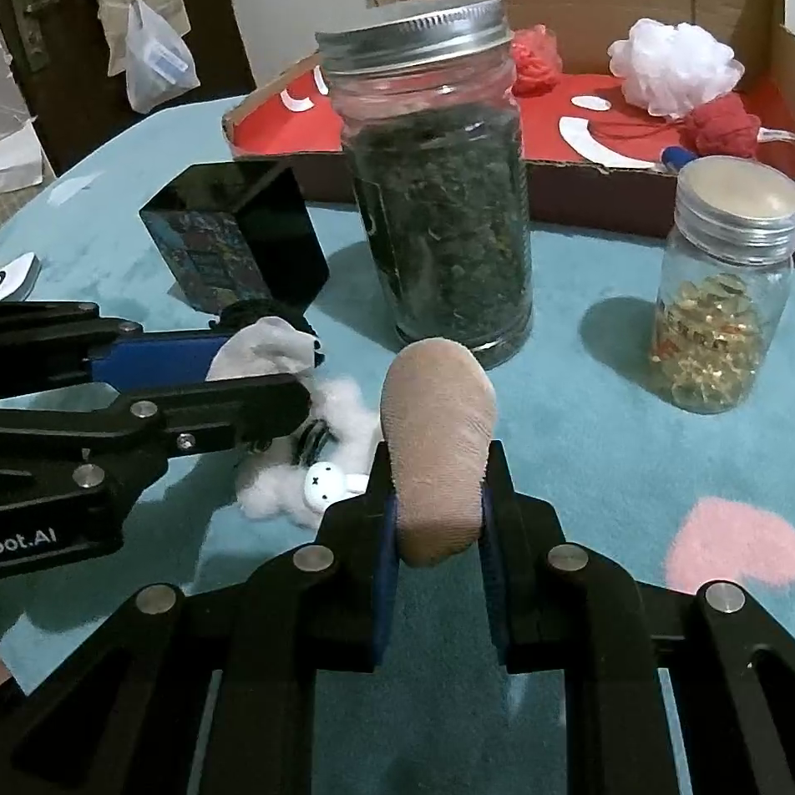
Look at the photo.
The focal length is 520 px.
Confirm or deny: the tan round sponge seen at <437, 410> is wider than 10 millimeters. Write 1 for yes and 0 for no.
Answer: 1
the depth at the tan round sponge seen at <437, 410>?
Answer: Around 106 millimeters.
